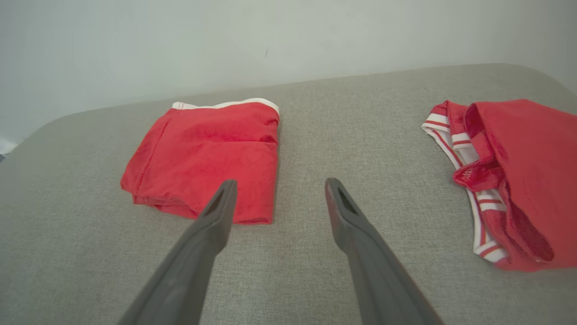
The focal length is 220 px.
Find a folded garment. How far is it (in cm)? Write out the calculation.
Location: (207, 154)
Edge pixels: (136, 150), (277, 163)
Size in pixels = sqrt((277 - 136)^2 + (163 - 150)^2) = 142 px
Real size ≈ 16.1 cm
Distance = focal length * real size / size in pixels = 220 * 16.1 / 142 = 24.9 cm
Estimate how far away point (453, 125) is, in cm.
23.2
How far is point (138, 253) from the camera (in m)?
0.226
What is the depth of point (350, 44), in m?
0.473
